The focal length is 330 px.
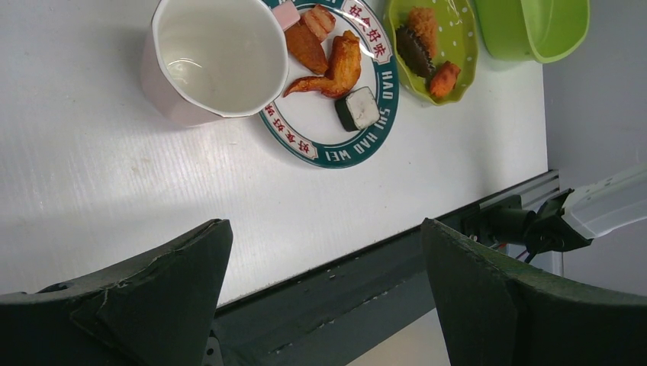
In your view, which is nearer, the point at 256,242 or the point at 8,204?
the point at 8,204

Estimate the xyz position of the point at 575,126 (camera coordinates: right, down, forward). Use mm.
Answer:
(542, -132, 716)

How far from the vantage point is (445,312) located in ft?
0.391

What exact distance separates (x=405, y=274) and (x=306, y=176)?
0.215 meters

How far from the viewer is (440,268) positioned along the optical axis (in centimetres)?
12.4

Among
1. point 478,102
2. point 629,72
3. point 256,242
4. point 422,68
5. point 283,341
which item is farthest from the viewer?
point 629,72

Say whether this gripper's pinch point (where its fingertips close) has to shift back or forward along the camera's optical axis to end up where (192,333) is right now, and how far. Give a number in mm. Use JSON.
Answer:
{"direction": "back", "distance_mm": 41}

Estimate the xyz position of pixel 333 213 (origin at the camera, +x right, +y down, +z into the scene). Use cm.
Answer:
(0.6, 3.2, 38.9)

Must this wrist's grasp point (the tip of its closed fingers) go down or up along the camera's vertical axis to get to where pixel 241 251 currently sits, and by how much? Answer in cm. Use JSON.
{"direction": "down", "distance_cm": 4.5}

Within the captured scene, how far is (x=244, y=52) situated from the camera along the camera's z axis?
0.236 meters

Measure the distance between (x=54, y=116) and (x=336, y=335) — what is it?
350mm

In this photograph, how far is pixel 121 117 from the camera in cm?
26.2

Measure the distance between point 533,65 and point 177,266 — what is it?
2.593ft

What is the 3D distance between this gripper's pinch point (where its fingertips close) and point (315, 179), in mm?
225

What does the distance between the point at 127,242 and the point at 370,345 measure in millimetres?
320

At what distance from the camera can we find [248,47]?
230mm

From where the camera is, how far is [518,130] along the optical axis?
25.36 inches

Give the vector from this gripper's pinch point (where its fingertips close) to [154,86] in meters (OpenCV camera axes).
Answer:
(-0.109, -0.082, 0.061)

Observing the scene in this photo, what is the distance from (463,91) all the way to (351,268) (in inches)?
12.09

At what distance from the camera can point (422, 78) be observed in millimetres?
452

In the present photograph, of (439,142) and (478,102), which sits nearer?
(439,142)

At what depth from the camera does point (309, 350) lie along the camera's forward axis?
378mm

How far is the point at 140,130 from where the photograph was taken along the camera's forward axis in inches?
10.64

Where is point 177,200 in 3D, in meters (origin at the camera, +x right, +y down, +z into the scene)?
(-0.132, 0.013, 0.289)

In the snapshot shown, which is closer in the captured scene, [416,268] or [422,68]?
[422,68]

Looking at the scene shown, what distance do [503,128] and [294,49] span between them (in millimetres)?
453

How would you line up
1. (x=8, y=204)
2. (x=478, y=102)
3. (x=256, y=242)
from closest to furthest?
(x=8, y=204), (x=256, y=242), (x=478, y=102)
